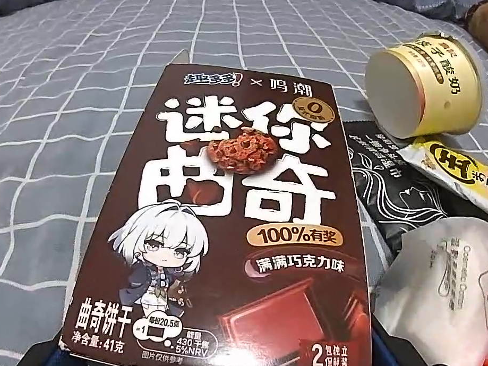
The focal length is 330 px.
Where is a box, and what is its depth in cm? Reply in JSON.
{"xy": [233, 236], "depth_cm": 10.1}
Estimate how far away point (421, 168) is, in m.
0.155
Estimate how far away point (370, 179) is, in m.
0.171
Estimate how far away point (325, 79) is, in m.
0.262
